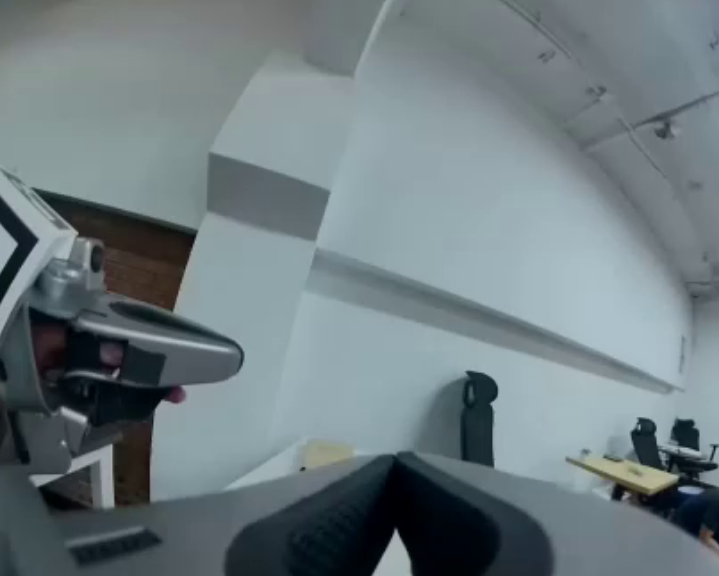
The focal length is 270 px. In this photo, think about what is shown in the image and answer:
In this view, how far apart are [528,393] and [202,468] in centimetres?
177.1

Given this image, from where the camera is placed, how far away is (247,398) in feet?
2.715

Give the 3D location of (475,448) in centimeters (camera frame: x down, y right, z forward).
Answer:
(71.2, 50.5, 99.2)

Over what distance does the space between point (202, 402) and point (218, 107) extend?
1118 mm

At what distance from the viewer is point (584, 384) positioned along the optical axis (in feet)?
5.322

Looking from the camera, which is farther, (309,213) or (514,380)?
(514,380)

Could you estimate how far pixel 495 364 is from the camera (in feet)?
4.478

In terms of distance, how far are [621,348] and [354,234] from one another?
2.389 meters

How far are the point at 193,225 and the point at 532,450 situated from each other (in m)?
2.267

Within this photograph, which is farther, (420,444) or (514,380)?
(514,380)

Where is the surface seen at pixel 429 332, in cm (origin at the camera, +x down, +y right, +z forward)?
(21.6, 33.8, 125.9)

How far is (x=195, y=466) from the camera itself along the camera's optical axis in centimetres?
74.1

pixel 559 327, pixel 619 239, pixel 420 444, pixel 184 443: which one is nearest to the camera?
pixel 184 443

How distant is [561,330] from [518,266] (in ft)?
1.765

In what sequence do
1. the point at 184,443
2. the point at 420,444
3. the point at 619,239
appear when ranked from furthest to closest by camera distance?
the point at 619,239
the point at 420,444
the point at 184,443

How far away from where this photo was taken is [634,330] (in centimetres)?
170.4

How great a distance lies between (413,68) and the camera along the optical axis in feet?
4.062

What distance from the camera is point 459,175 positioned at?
4.017 ft

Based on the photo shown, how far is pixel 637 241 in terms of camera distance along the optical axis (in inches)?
73.88

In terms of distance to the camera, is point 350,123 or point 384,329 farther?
point 384,329

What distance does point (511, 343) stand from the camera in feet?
4.627

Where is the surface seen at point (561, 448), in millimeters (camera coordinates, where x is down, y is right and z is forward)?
(1220, 1530, 1492)

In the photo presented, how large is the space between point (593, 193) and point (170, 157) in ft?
8.785
